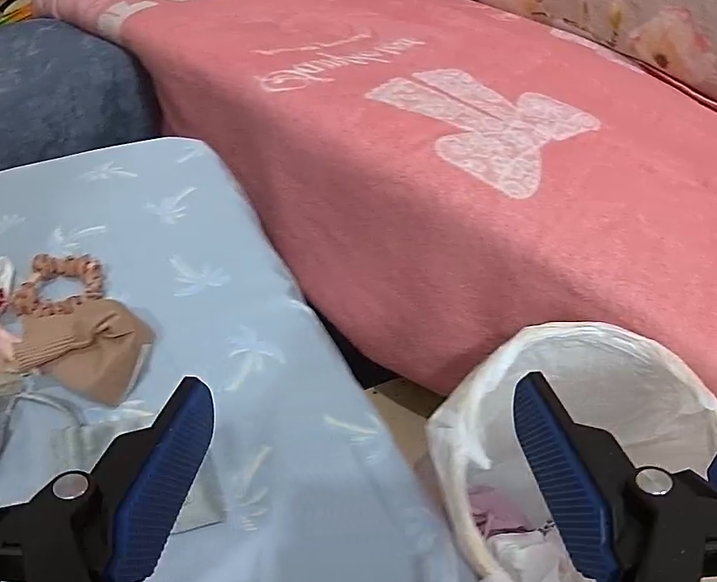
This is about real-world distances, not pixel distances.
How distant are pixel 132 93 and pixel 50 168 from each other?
318 millimetres

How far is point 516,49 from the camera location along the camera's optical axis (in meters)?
0.71

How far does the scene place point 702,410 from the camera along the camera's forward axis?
32.8cm

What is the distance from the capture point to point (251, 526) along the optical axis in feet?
0.83

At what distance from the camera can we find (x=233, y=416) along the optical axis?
0.30 m

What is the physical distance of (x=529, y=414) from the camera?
112 millimetres

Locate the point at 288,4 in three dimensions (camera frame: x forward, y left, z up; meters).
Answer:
(0.724, 0.115, 0.460)

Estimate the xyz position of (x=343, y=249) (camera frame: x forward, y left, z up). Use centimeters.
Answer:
(53.4, 1.6, 4.3)

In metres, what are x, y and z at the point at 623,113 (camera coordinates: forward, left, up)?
(0.615, -0.373, 0.244)

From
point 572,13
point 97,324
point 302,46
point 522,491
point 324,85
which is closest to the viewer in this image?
point 97,324

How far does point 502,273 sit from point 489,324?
0.06 m

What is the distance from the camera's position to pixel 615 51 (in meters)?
0.83

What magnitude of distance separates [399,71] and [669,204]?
0.36m

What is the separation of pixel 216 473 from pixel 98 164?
337 mm

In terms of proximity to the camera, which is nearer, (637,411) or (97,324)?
(97,324)

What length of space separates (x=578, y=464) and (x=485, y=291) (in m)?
0.36

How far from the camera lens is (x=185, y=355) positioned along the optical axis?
322 mm

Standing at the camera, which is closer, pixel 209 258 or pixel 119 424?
pixel 119 424

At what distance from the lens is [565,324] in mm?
365

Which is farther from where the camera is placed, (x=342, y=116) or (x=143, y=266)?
(x=342, y=116)

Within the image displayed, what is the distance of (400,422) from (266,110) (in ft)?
1.26

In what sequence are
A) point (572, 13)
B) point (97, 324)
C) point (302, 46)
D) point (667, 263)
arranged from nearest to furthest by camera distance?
point (97, 324), point (667, 263), point (302, 46), point (572, 13)

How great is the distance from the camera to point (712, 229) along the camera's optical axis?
0.45 meters
